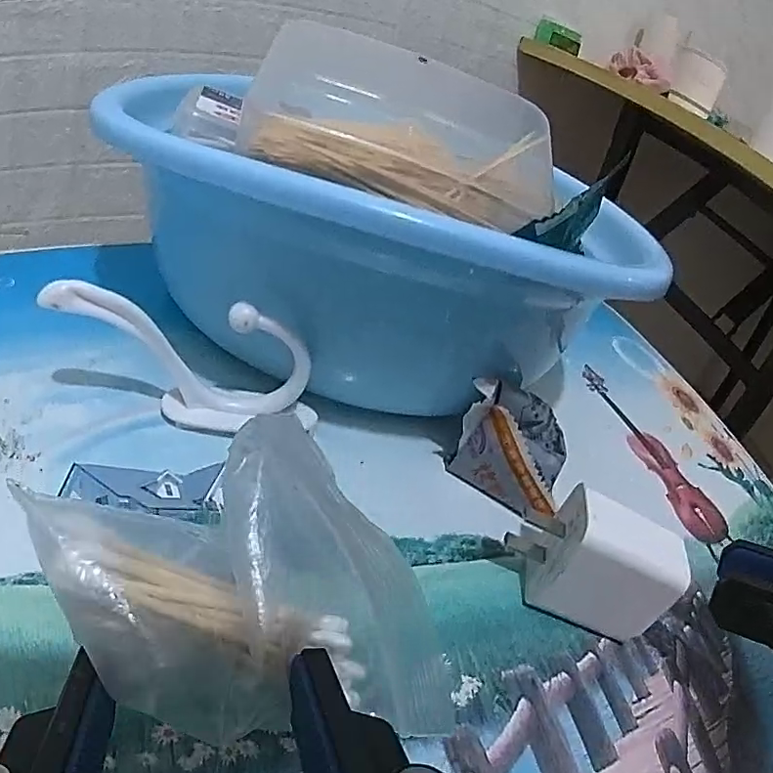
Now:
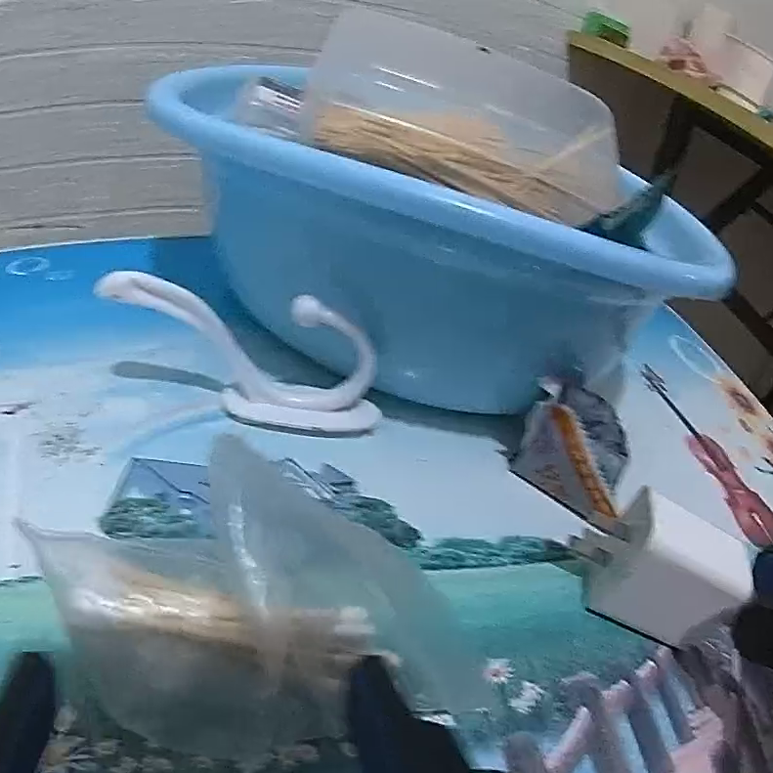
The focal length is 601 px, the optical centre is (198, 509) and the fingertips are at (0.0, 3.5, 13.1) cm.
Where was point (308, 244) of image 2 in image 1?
[246, 252]
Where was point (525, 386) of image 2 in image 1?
[461, 388]
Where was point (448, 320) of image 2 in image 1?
[382, 324]
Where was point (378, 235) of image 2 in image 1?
[314, 242]
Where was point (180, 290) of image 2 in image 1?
[118, 298]
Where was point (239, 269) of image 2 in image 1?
[178, 276]
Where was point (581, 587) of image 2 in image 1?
[519, 583]
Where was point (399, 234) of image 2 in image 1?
[335, 241]
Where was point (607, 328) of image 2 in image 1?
[544, 331]
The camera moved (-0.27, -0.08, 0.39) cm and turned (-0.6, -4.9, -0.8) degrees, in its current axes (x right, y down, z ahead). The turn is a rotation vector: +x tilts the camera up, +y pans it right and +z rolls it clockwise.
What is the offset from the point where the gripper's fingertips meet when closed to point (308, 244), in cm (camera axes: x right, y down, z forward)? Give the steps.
Same point in image 1: (246, 252)
Lens distortion: too large to triangulate
Depth by eye ≈ 16.9 cm
Right of the camera ≈ 3.4 cm
Down from the camera ≈ -8.1 cm
From the fingertips = (right, down, depth) − fingertips = (3.4, -8.1, 16.9) − (0.0, 3.5, 13.1) = (3.4, -11.6, 3.8) cm
Would closing now pinch that exact spot? no
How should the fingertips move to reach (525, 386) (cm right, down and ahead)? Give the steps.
Same point in image 1: (461, 388)
Lens distortion: too large to triangulate
Depth by eye ≈ 18.1 cm
Right of the camera ≈ 11.2 cm
Down from the camera ≈ -4.2 cm
From the fingertips = (right, down, depth) − fingertips = (11.2, -4.2, 18.1) − (0.0, 3.5, 13.1) = (11.2, -7.7, 5.0) cm
Would closing now pinch that exact spot? no
